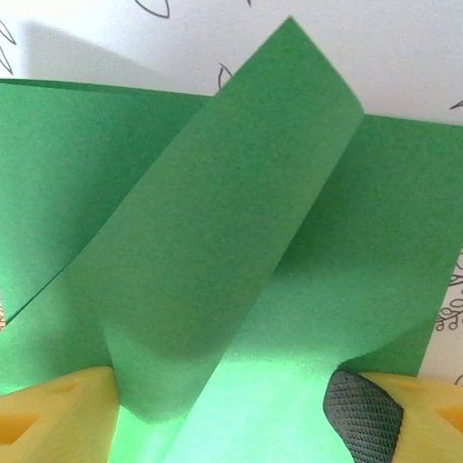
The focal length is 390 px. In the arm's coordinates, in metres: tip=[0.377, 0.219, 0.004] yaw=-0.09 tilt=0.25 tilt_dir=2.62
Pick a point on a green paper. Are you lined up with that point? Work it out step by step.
Green paper: pixel (283, 233)
Where the gripper would land: (240, 379)
Error right in the image ≈ 0.010 m
Error up in the image ≈ 0.039 m
Image right, in the arm's axes = (cos(yaw), sin(yaw)) = (cos(-0.09), sin(-0.09)) = (0.996, -0.090)
Image up, in the arm's axes = (-sin(yaw), cos(yaw)) = (0.090, 0.996)
Move = error right * image right + error up * image up = 0.010 * (0.996, -0.090) + 0.039 * (0.090, 0.996) = (0.013, 0.038) m
Goal = tip + move = (0.377, 0.219) + (0.013, 0.038) = (0.390, 0.257) m
Distance to move = sqrt(0.013^2 + 0.038^2) = 0.040 m
Lined up (within 0.02 m)? 0.040 >= 0.02, so no
